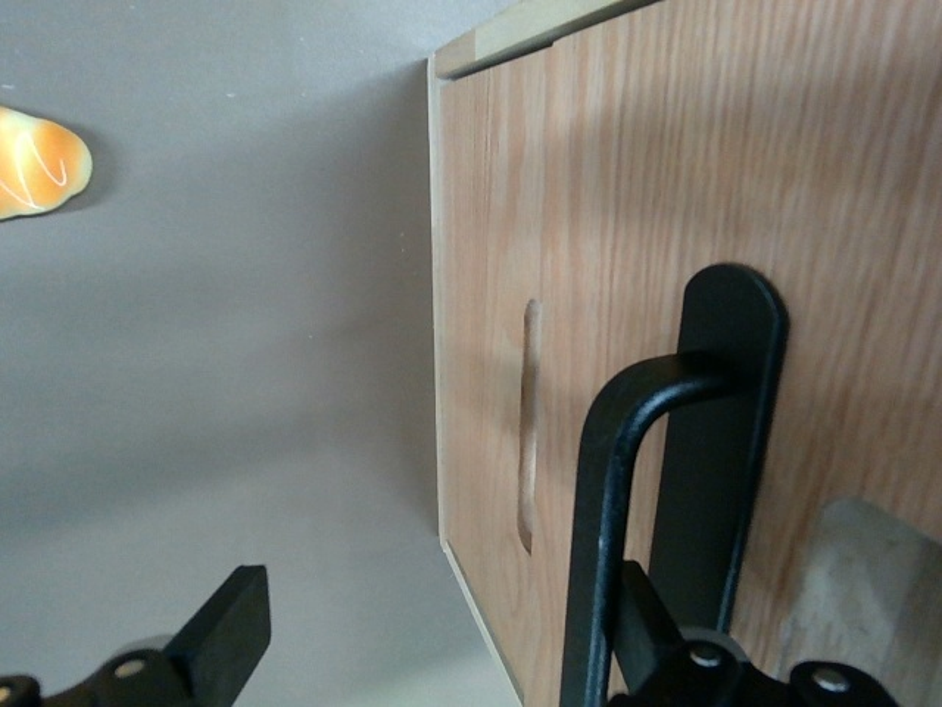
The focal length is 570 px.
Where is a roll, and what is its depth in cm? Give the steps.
Location: (37, 162)
Opposite edges: (47, 120), (47, 212)
Size in pixels = 212 - 120 = 92 px
True size ≈ 4.2 cm
Depth = focal length · true size / size in pixels = 570 · 4.2 / 92 = 26.0 cm
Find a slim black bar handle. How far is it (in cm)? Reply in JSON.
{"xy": [598, 501], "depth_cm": 12.8}
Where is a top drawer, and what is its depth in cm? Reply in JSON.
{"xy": [824, 193], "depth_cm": 10.5}
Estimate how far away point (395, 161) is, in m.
0.341
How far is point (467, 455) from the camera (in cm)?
34.8
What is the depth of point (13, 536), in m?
0.333
